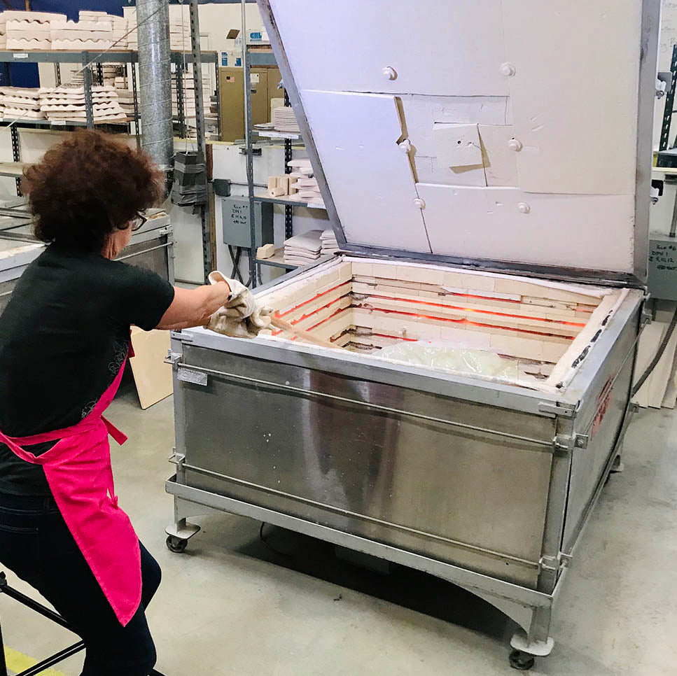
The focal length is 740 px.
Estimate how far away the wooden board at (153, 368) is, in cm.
339.3
